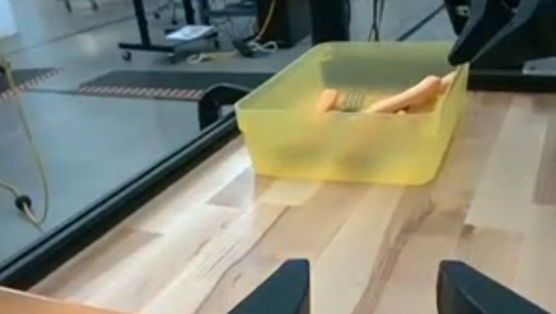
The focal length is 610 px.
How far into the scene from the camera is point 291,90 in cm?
67.4

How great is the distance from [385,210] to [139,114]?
3.347 meters

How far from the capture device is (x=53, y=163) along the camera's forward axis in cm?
312.8

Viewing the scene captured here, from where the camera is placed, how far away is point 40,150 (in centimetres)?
332.0

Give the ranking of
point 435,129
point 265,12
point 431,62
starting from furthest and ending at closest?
1. point 265,12
2. point 431,62
3. point 435,129

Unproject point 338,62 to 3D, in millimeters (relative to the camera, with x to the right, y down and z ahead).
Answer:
(77, -117, 756)

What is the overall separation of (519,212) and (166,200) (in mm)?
298

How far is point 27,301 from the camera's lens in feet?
0.985

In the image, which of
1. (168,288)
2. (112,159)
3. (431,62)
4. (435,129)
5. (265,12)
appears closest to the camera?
(168,288)

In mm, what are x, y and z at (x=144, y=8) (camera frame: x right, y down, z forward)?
(-1064, -1192, 5004)

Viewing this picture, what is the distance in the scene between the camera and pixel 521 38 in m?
0.503

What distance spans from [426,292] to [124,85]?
163.72 inches

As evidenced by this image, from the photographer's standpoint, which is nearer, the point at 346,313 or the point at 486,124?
the point at 346,313

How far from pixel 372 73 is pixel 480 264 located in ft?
1.291

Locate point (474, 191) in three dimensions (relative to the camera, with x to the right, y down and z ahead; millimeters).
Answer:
(163, 28, 488)

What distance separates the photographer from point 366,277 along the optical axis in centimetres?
39.6

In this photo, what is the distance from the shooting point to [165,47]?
4921 mm

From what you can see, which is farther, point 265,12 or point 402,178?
point 265,12

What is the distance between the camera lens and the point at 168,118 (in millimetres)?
3554

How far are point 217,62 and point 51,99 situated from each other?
3.896 feet

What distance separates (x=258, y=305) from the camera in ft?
0.276

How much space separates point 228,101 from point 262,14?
14.064ft

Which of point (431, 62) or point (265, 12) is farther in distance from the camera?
point (265, 12)
